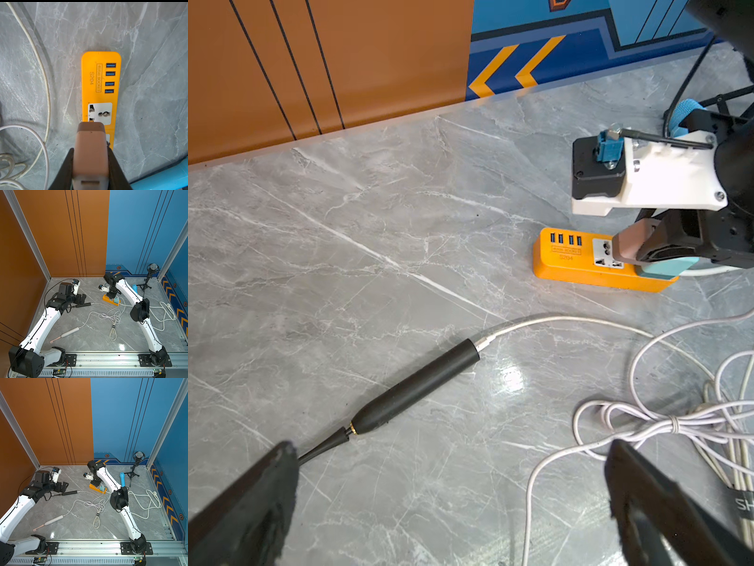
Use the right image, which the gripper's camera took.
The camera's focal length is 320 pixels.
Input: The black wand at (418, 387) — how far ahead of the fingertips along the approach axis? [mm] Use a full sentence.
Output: The approach depth from the fingertips to the black wand at (418, 387) is about 168 mm.
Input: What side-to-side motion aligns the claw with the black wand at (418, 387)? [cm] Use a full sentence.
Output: The lateral move that lines the hand up with the black wand at (418, 387) is 3.5 cm to the left.
